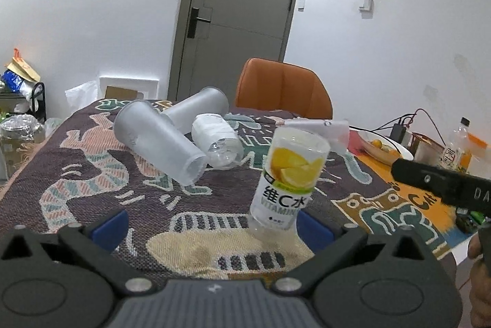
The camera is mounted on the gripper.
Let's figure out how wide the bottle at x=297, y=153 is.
5.8 cm
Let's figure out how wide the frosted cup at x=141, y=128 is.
6.6 cm
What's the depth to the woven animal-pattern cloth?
28.1 cm
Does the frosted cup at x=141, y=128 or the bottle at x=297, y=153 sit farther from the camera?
the frosted cup
